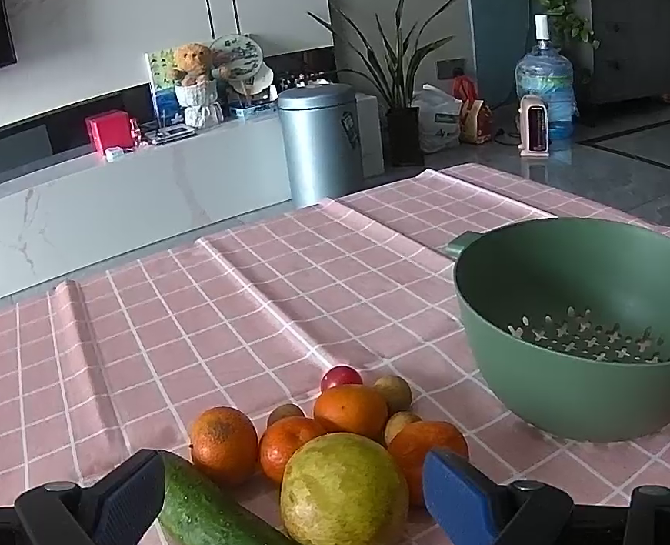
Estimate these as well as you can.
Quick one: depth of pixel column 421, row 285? The camera is 52.0 cm from pixel column 421, row 285.
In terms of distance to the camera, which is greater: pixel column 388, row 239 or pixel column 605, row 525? Pixel column 388, row 239 lies farther out.
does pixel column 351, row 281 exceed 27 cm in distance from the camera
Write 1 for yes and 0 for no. 1
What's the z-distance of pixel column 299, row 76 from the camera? Roughly 208.6 cm.
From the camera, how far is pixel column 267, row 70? Somewhere near 200.4 cm.
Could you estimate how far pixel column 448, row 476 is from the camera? Pixel column 448, row 476 sits about 12.2 cm away.
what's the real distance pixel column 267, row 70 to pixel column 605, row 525 About 209.1 cm.
